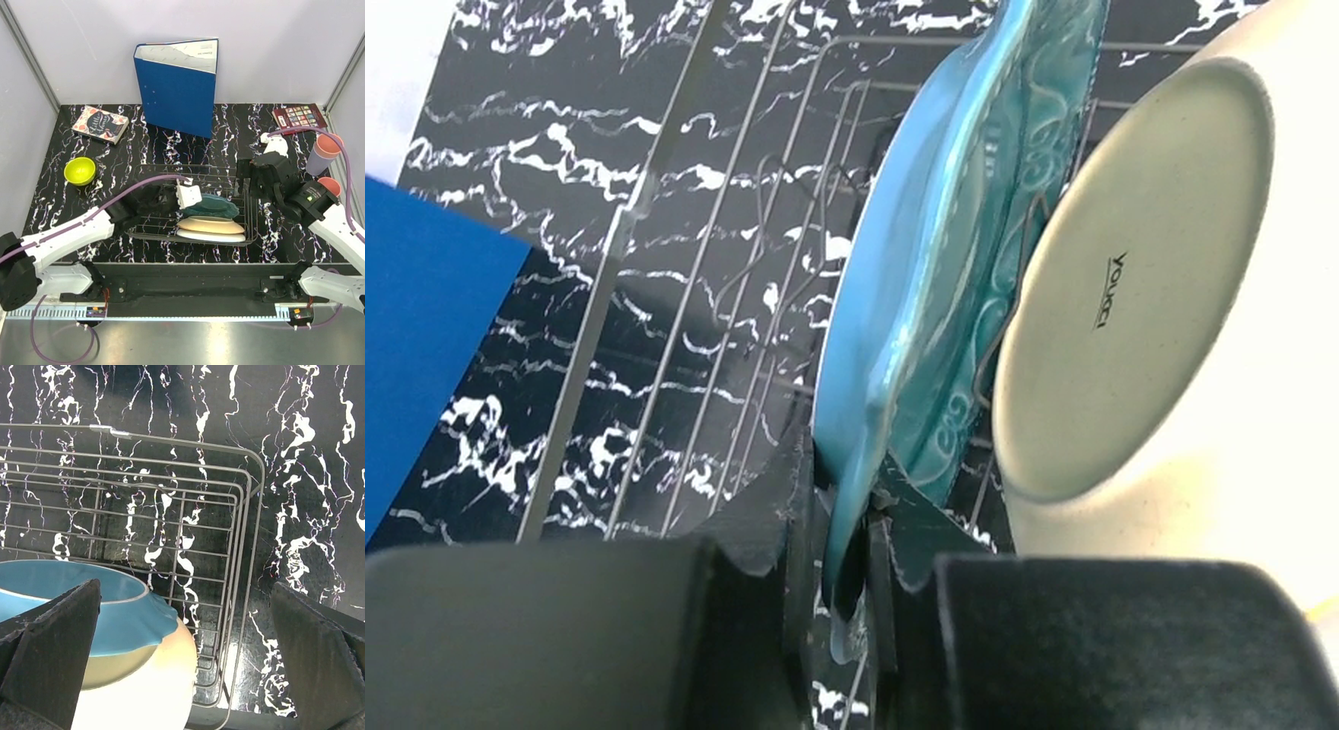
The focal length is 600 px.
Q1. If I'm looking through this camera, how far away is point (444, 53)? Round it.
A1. About 0.53 m.

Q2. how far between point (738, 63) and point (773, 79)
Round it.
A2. Approximately 0.03 m.

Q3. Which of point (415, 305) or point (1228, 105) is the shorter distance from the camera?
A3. Point (1228, 105) sits closer.

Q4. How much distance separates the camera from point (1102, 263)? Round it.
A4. Point (1102, 263) sits about 0.18 m away.

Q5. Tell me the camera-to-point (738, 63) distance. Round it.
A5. It's roughly 0.40 m from the lens.

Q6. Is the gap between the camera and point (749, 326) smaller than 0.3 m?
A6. nope

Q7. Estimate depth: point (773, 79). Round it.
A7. Around 0.38 m.

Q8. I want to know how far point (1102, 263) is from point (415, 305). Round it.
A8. ~0.43 m

